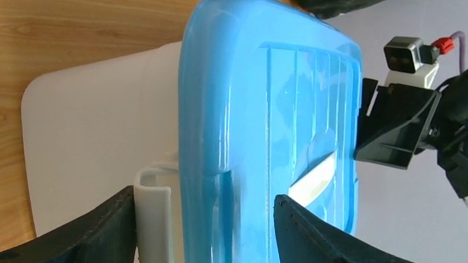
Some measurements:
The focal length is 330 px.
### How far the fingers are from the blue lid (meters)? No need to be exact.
0.07

